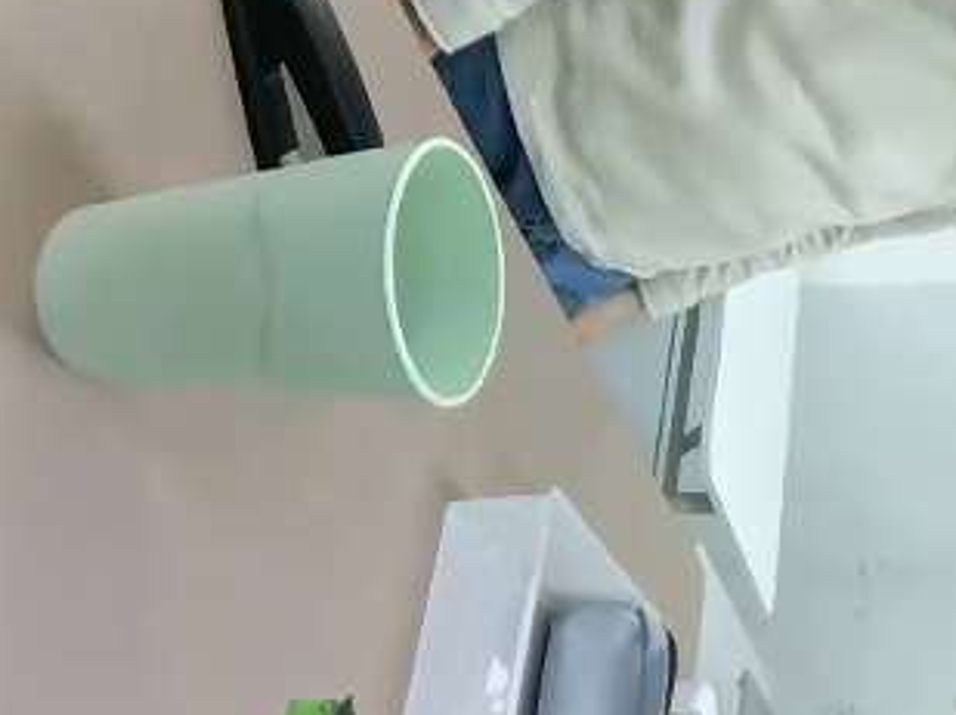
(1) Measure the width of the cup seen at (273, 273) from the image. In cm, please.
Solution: 7.3 cm
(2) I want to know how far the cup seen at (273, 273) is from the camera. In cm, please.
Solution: 33.3 cm
